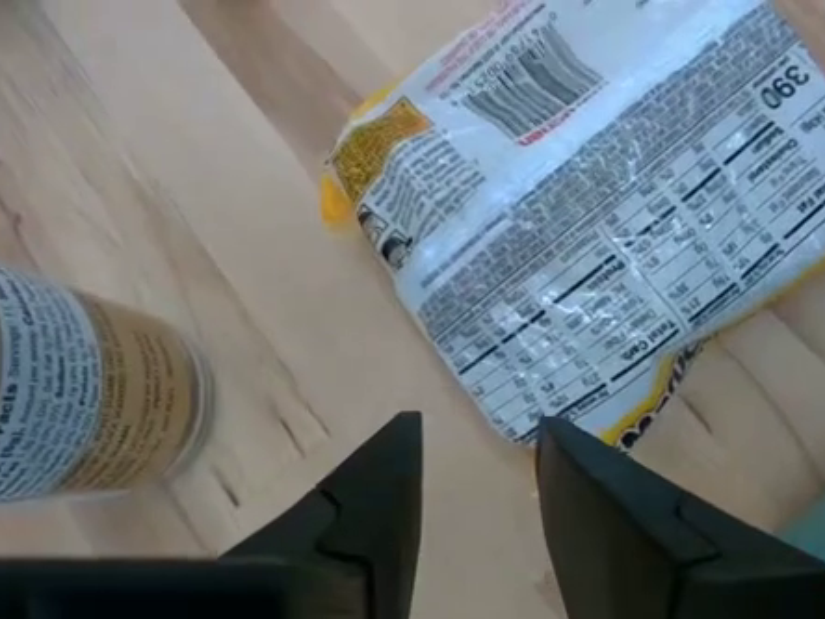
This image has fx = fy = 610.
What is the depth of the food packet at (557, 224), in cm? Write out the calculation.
True size ≈ 11.5 cm
Edge pixels: (426, 331), (795, 34)
Size in pixels = √((795 - 426)² + (331 - 34)²) = 474 px
Distance from the camera = focal length · true size / size in pixels = 610 · 11.5 / 474 = 14.8 cm
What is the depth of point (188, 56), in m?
0.221
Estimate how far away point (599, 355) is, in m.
0.137
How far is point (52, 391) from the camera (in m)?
0.127
